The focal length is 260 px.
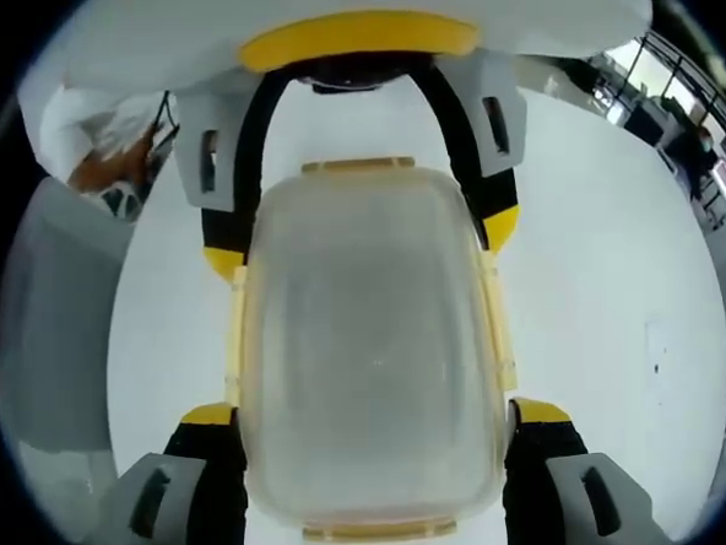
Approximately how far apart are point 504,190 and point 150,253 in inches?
12.05

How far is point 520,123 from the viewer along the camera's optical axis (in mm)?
71

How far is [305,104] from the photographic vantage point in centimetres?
28.9

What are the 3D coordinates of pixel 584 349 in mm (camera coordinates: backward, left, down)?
(-150, -182, 62)

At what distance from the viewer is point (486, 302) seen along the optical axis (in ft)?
0.440

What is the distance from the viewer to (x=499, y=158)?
0.274 feet

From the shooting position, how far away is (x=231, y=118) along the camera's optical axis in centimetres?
6.2

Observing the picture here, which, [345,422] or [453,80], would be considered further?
[345,422]

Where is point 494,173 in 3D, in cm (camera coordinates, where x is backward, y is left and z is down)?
(-8.9, -5.2, -4.0)

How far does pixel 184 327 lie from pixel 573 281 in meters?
0.334

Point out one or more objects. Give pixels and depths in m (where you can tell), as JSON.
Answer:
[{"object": "container", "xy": [369, 346], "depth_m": 0.130}, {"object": "chair", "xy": [50, 322]}]

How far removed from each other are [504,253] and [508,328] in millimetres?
62

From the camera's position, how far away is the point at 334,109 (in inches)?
10.94

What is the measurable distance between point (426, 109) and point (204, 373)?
0.360 meters

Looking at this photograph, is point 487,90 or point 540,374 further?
point 540,374

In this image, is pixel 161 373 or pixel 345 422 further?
pixel 161 373

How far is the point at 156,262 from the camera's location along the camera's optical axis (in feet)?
0.662

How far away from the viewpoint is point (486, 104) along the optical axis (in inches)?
2.77
